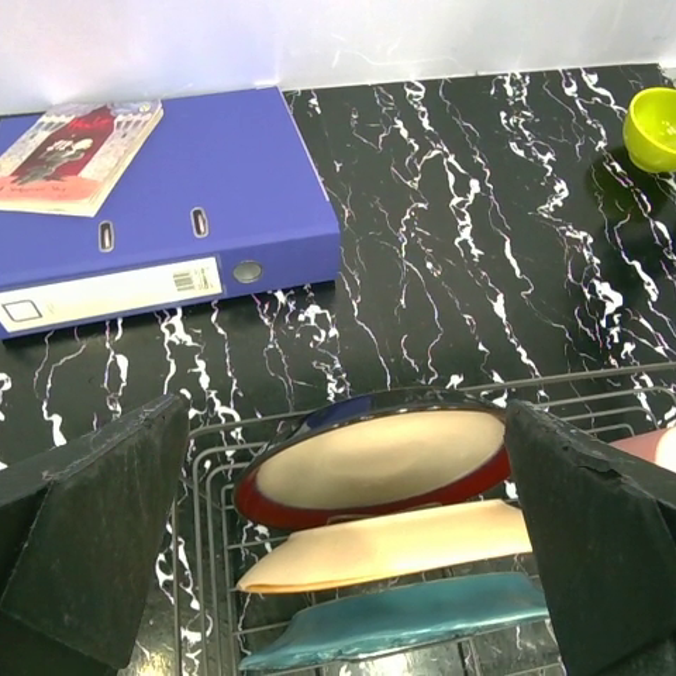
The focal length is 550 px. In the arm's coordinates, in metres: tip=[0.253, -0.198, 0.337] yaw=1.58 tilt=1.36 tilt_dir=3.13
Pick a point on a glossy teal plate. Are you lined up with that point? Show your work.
Glossy teal plate: pixel (403, 618)
Going straight down, the gripper lands at: (314, 526)
Gap right in the image ≈ 0.040 m
Gap up in the image ≈ -0.047 m
Image right, in the arm's axes = (cos(yaw), sin(yaw)) = (cos(1.58), sin(1.58)) = (-0.009, 1.000)
Image up, in the arm's axes = (-sin(yaw), cos(yaw)) = (-1.000, -0.009)
Move = gap right * image right + gap up * image up = 0.040 * (-0.009, 1.000) + (-0.047) * (-1.000, -0.009) = (0.047, 0.040) m
Goal = tip + move = (0.253, -0.198) + (0.047, 0.040) = (0.300, -0.158) m
Length of the move = sqrt(0.047^2 + 0.040^2) = 0.062 m
Lined up (within 0.02 m)? 0.062 >= 0.02, so no
